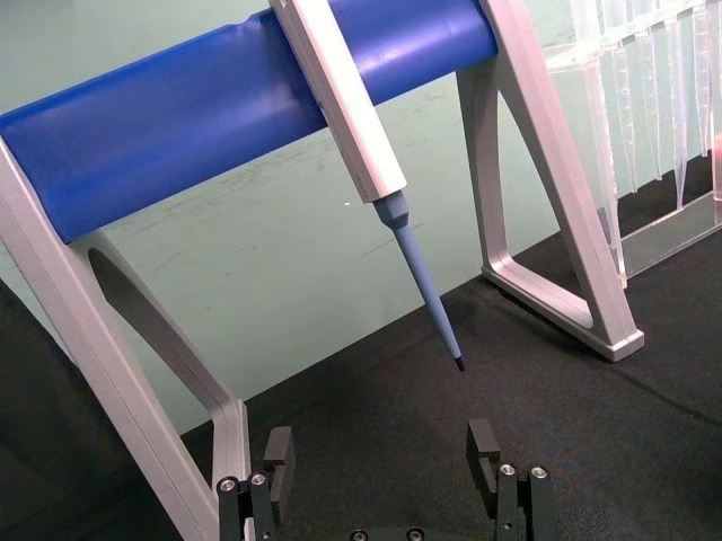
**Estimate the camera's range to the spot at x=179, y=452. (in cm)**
roughly 24.9 cm

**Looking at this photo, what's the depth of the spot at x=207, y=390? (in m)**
roughly 0.380 m

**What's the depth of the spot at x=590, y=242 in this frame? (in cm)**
roughly 28.1 cm

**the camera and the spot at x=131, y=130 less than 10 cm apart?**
no

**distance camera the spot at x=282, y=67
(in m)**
roughly 0.236 m

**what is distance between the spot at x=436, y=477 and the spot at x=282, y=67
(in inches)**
roughly 10.0 in

